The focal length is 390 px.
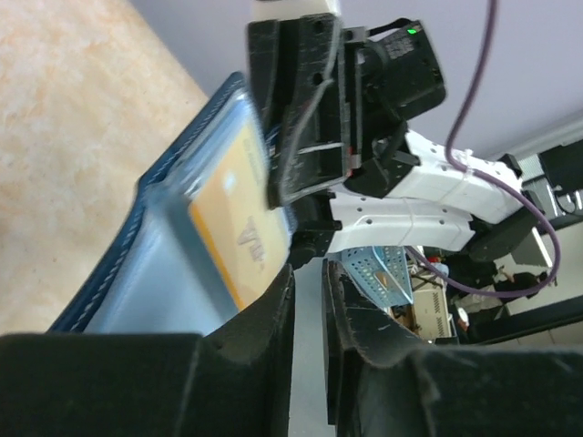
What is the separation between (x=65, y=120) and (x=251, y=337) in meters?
0.407

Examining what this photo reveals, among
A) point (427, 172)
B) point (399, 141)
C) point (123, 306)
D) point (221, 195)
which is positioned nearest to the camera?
point (123, 306)

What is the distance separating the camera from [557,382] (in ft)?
0.099

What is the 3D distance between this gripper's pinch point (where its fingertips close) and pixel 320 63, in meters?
0.133

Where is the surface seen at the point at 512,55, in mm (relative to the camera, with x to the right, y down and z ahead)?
(368, -271, 629)

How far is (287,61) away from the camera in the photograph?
0.779ft

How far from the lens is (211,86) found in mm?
716

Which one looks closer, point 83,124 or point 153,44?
point 83,124

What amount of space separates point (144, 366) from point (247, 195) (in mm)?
141

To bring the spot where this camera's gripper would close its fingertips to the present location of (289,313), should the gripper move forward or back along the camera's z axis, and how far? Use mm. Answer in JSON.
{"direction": "back", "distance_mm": 57}

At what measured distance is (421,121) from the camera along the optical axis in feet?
2.339

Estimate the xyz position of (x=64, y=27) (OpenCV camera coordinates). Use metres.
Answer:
(-0.253, -0.213, 0.450)

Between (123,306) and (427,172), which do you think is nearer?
(123,306)

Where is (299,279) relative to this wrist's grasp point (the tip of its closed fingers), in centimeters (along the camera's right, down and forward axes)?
(0.6, 8.6, 52.7)

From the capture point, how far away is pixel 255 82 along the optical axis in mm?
236

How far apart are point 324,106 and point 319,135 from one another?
1.8 centimetres

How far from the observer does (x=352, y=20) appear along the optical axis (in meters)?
0.622

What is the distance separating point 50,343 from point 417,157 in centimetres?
39.2

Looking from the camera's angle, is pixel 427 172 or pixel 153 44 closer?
pixel 427 172

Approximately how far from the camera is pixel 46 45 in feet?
1.377

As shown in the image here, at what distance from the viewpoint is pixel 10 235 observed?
31.6 centimetres

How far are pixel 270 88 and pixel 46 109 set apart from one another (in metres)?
0.275

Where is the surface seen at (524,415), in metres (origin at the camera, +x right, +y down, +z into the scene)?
(0.018, 0.015, 0.029)

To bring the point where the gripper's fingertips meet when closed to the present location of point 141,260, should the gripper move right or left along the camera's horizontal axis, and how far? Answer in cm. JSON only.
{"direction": "left", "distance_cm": 5.2}

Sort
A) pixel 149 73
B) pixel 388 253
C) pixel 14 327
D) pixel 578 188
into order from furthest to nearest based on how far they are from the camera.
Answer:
pixel 388 253, pixel 578 188, pixel 149 73, pixel 14 327

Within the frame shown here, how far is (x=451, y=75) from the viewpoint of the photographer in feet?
2.142

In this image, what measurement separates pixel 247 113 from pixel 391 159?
8.93 inches
